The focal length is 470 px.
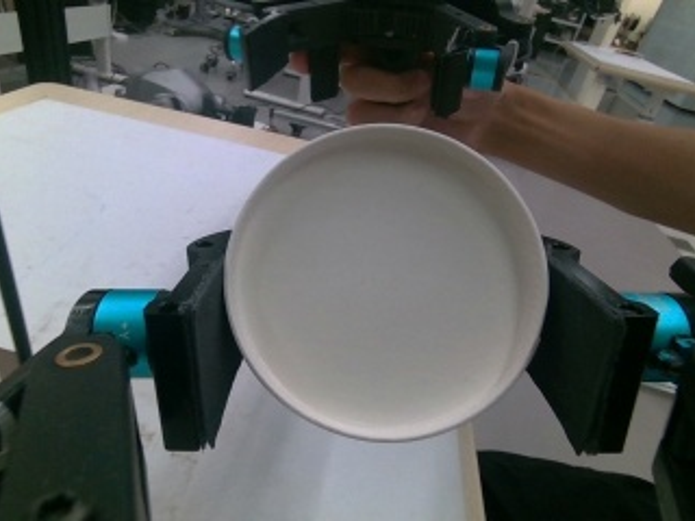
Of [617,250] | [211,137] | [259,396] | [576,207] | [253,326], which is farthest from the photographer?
[576,207]

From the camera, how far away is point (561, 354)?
88mm

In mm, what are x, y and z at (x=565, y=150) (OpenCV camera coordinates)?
(152, -77, 332)

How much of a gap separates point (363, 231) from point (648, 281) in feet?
6.809

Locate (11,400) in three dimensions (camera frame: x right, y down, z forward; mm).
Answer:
(-47, 20, 64)

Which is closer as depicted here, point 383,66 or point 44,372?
point 44,372

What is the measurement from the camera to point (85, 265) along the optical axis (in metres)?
0.338

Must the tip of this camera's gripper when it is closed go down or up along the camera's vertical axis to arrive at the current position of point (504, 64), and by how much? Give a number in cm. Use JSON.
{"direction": "up", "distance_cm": 8.4}

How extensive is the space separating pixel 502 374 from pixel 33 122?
23.73 inches

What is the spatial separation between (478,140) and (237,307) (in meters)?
0.278

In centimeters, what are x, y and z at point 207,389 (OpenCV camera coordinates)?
(-2.3, 2.2, 7.8)

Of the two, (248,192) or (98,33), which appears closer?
(248,192)

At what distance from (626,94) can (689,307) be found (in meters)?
3.996

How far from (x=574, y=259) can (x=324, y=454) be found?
0.201 m

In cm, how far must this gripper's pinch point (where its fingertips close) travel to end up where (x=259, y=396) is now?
18.9

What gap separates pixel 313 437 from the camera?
26.3 centimetres

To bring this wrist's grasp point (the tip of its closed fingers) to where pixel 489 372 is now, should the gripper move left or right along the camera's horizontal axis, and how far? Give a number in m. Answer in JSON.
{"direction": "right", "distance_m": 0.019}

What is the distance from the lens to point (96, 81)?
7.293ft

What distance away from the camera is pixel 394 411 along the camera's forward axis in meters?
0.083

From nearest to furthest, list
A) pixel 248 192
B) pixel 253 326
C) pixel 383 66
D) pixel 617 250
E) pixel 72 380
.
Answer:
pixel 72 380 < pixel 253 326 < pixel 383 66 < pixel 248 192 < pixel 617 250

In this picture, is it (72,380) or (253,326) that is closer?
(72,380)

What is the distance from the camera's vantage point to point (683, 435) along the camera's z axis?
0.224 ft

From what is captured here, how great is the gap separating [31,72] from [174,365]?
1.442 m

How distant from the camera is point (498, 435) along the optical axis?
111.4 centimetres

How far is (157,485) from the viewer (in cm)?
22.2

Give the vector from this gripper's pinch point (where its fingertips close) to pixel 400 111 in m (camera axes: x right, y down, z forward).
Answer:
(0.024, -0.092, 0.154)

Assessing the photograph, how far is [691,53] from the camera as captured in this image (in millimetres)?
4018
